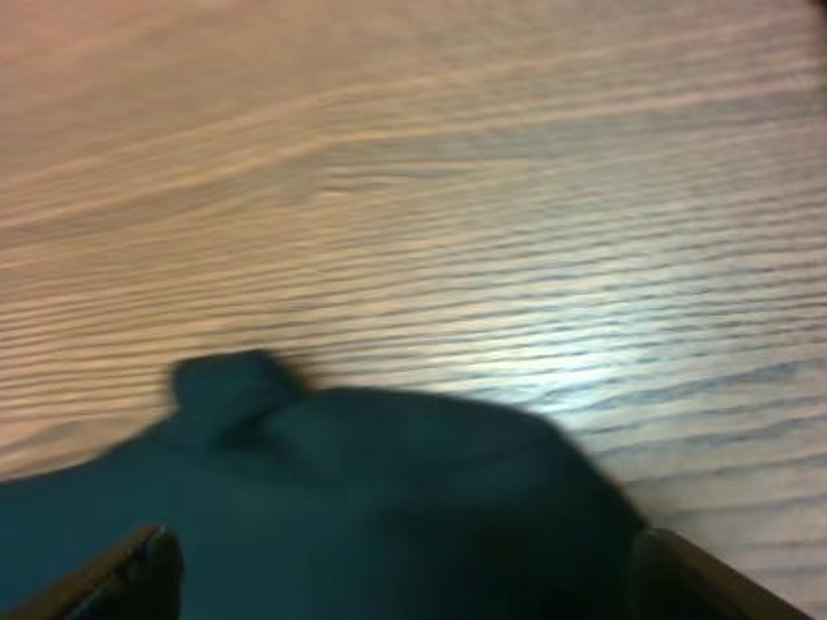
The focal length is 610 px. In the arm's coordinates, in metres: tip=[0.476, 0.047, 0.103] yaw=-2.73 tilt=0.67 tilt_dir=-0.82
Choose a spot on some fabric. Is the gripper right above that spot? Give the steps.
Fabric: pixel (369, 508)
Spot straight below the gripper: (486, 507)
Offset right in the image ≈ -0.040 m
Offset up in the image ≈ -0.001 m
Image right, in the arm's axes = (cos(yaw), sin(yaw)) = (cos(-2.73), sin(-2.73)) = (-0.916, -0.400)
Image up, in the arm's axes = (-sin(yaw), cos(yaw)) = (0.400, -0.916)
Move = offset right × image right + offset up × image up = -0.040 × (-0.916, -0.400) + (-0.001) × (0.400, -0.916) = (0.036, 0.017) m
Goal = tip + move = (0.476, 0.047) + (0.036, 0.017) = (0.512, 0.064) m
Distance to move = √(0.036² + 0.017²) = 0.040 m
Lined up (within 0.02 m)? 0.040 ≥ 0.02, so no
